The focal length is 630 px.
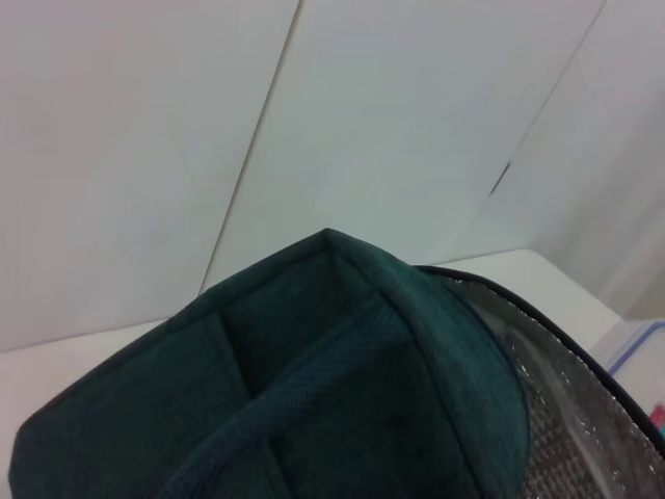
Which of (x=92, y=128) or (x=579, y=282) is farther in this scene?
(x=579, y=282)

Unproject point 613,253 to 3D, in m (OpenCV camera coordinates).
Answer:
(0.564, 0.002, 1.254)

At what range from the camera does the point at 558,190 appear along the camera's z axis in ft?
2.874

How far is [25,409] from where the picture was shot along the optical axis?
16.23 inches

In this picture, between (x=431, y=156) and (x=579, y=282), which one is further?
(x=579, y=282)

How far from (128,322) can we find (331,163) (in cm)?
20.9

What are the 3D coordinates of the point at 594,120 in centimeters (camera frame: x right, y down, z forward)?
(33.8, -16.6, 80.3)

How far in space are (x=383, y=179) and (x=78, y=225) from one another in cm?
28.7

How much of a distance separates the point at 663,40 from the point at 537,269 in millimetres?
327

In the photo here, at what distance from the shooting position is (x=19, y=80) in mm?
325

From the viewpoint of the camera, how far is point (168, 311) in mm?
522

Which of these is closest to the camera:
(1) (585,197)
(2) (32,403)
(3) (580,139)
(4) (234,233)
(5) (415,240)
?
(2) (32,403)

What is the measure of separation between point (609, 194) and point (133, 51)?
871 millimetres

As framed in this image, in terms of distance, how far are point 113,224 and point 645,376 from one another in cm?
64.4

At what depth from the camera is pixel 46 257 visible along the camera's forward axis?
16.09 inches

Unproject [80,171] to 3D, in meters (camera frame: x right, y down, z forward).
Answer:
(-0.147, -0.049, 0.382)

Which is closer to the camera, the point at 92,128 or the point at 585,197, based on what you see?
the point at 92,128

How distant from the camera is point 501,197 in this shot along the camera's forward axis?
30.56 inches

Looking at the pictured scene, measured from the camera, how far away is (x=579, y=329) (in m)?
0.797

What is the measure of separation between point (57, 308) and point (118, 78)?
0.576 feet

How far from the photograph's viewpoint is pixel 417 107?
1.817ft

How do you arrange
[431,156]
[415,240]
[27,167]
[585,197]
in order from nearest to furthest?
[27,167] → [431,156] → [415,240] → [585,197]

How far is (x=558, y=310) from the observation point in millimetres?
816
